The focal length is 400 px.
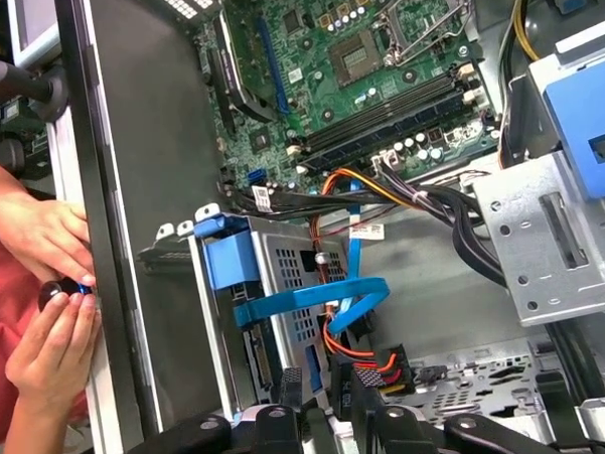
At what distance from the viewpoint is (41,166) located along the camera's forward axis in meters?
1.85

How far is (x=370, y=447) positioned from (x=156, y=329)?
192 mm

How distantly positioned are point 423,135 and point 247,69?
0.15 meters

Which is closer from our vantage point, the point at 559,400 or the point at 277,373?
the point at 559,400

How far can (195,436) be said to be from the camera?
10.1 centimetres

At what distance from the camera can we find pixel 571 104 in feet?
0.47

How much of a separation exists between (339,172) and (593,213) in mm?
190

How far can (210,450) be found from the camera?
0.10 m

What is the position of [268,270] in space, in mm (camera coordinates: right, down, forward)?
(-20, 25, 228)

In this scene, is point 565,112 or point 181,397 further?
point 181,397

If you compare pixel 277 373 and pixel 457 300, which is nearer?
pixel 277 373

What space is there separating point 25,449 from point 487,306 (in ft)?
1.91

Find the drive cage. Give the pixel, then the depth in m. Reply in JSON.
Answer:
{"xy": [277, 261], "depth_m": 0.242}

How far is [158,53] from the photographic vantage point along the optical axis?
1.205ft

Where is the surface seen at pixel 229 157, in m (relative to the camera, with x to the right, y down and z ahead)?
(-0.075, -0.070, 0.406)

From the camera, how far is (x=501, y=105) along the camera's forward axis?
300 millimetres

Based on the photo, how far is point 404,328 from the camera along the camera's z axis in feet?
1.09

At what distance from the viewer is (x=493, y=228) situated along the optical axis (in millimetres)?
159

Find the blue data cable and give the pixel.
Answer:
(315, 302)
